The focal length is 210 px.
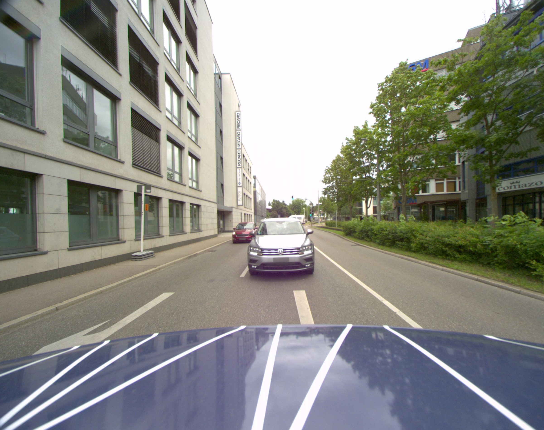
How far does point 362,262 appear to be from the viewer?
25.9 ft

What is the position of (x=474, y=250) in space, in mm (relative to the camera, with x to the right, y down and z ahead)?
(5754, 1009, 5609)

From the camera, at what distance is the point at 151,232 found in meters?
10.3

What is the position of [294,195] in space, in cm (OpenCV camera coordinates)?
(471, -394, 4276)

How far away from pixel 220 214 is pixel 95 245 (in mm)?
19951

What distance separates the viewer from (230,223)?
2710cm

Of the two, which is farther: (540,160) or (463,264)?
(540,160)

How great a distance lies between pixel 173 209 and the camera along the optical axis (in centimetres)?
1246

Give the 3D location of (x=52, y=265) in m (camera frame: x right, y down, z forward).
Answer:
(-5.86, 1.37, 5.74)

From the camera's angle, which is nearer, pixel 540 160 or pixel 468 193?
pixel 540 160

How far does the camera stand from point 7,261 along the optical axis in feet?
16.3

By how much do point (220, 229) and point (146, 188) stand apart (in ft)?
49.8

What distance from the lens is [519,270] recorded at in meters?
4.67

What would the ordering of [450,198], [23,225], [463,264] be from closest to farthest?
[23,225], [463,264], [450,198]

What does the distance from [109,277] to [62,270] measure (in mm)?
1082

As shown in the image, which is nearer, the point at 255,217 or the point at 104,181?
the point at 104,181

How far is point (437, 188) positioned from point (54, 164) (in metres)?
32.8

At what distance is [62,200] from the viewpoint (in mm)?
6074

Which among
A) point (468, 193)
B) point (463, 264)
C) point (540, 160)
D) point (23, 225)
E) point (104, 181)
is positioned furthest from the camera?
point (468, 193)

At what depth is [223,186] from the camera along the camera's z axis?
27132 millimetres

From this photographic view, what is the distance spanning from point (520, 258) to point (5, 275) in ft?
39.4

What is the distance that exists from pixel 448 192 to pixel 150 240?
31068 millimetres

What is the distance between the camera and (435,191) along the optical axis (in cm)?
2506
